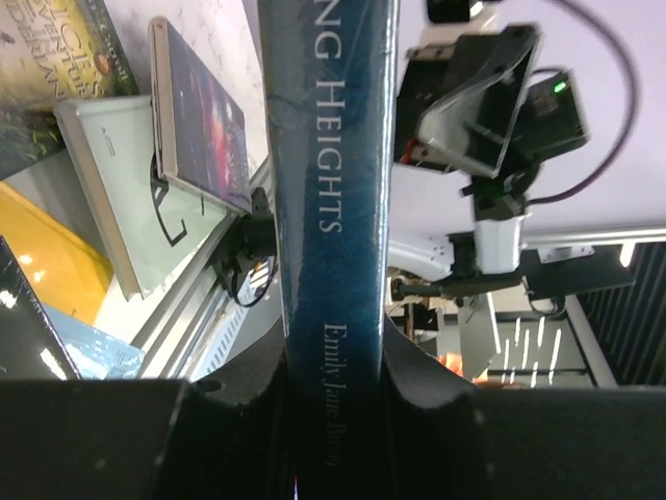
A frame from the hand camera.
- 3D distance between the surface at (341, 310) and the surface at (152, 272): 30.2 cm.
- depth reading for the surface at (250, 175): 64.2 cm.
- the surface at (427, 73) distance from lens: 32.2 cm.
